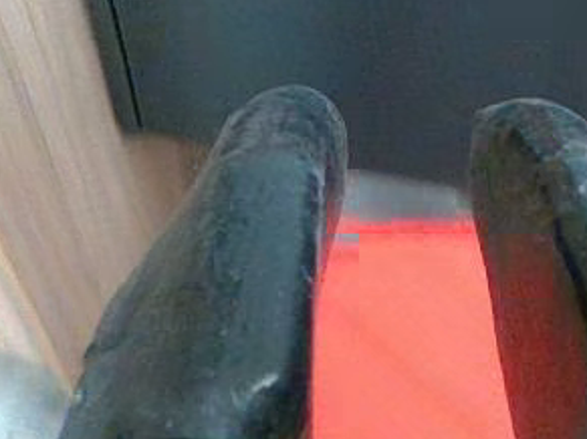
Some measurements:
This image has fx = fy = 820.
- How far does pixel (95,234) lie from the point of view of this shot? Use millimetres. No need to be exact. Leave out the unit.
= 709
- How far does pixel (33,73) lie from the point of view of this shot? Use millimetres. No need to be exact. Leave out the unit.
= 568
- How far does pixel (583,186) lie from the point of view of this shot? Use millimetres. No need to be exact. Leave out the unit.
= 70
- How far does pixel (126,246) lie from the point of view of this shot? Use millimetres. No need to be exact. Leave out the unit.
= 771
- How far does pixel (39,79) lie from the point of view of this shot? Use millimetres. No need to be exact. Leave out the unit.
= 578
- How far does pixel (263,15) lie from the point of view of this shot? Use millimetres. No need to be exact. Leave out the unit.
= 567
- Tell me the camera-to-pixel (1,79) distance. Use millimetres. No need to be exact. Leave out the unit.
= 536
